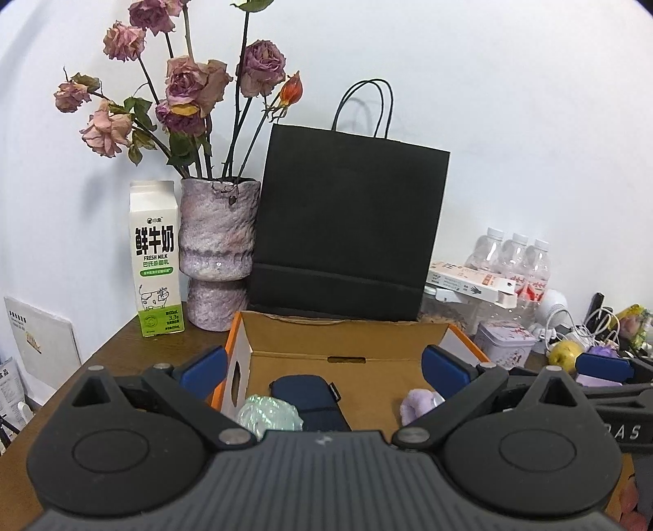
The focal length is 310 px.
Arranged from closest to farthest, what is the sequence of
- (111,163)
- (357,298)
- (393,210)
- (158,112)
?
(158,112), (393,210), (357,298), (111,163)

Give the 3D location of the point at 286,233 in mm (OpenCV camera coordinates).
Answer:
(-53, -55, 420)

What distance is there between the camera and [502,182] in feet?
1.611

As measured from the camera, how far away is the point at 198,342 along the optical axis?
432 mm

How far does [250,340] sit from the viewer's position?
16.45 inches

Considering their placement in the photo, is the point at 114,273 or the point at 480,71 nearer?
the point at 480,71

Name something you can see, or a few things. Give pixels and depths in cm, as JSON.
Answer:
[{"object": "navy pouch", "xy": [306, 402], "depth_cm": 30.7}, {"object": "table", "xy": [123, 355], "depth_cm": 35.6}, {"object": "open cardboard box", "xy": [351, 351], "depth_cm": 44.4}, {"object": "crinkled pale-green wrapper", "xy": [269, 417], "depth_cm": 23.9}]

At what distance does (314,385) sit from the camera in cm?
34.0

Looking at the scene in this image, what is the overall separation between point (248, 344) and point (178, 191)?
294mm

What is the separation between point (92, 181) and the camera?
502 mm

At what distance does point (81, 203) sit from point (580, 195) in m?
1.128

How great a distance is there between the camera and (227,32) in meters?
0.412

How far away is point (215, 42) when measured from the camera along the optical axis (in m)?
0.418

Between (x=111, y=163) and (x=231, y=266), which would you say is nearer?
(x=231, y=266)

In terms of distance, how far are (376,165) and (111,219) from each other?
544mm

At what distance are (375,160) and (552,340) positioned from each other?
550mm

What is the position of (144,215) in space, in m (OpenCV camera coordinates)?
(-0.247, -0.079, 0.360)

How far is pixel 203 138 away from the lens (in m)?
0.341
